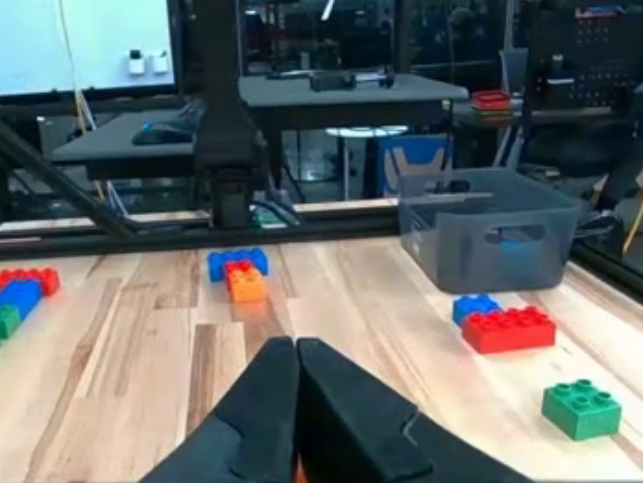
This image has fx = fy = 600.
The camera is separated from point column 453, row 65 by 304.3 cm.
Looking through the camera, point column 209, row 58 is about 64.8 cm away.
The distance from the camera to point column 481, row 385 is 45.4 cm.
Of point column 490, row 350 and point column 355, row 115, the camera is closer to point column 490, row 350.
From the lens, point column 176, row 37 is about 301.2 cm away.
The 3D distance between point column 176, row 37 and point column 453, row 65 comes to 137.8 cm.
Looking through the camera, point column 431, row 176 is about 75.8 cm away.
